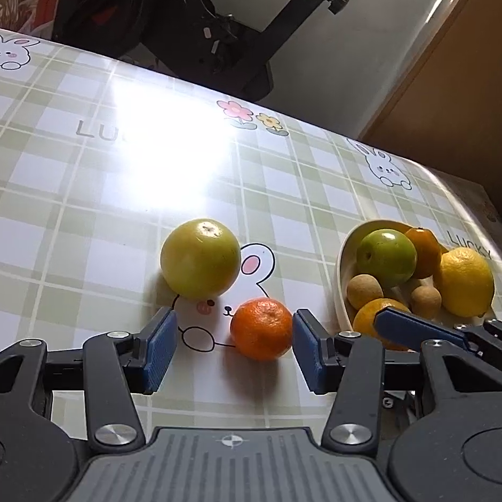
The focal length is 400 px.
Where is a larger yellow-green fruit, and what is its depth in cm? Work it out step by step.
Pixel: (201, 253)
Opposite edges: (200, 218), (200, 300)
Size in pixels = 300 - 218 = 82 px
Physical size ~ 4.4 cm
Distance from the camera = focal length * physical size / size in pixels = 400 * 4.4 / 82 = 21.5 cm
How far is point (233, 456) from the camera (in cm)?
5.5
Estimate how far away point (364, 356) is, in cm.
8.9
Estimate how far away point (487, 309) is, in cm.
29.1
